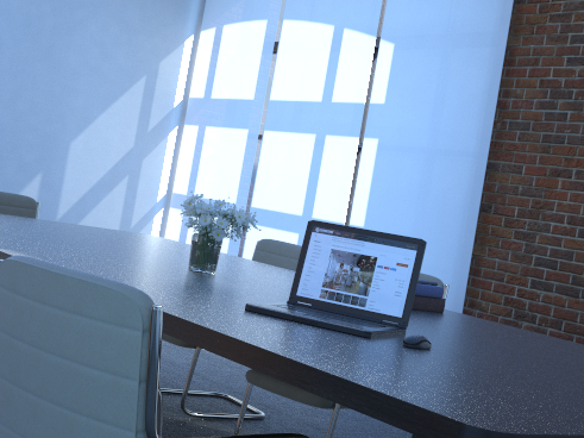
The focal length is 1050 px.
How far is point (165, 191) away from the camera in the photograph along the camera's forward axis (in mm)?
9569

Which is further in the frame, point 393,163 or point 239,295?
point 393,163

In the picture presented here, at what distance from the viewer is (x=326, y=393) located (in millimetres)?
2084

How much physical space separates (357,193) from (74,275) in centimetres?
543

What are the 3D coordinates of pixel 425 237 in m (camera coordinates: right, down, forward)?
(0.86, 0.12, 6.82)

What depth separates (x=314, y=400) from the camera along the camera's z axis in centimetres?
428

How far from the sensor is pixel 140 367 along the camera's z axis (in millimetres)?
1979

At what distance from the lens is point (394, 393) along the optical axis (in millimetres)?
1979

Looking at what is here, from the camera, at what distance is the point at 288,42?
834 cm

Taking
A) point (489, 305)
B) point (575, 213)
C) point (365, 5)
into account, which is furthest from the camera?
point (365, 5)

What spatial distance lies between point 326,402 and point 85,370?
7.63ft

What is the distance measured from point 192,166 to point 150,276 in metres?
5.79

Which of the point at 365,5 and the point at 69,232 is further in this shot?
the point at 365,5

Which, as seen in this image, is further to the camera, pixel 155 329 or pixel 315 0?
pixel 315 0

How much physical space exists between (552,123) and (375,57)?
95.6 inches

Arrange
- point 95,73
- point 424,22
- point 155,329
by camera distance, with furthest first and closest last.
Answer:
point 95,73 → point 424,22 → point 155,329

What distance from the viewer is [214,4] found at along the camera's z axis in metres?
9.34

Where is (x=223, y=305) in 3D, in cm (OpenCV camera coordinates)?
(-20, 25, 303)

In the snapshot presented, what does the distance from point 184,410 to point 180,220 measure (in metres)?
4.18

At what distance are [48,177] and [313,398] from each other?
205 inches

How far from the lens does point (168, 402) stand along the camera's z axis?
558 centimetres

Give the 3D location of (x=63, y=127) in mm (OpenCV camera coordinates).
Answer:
(-1938, -774, 8931)

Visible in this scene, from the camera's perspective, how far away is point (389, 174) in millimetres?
7174
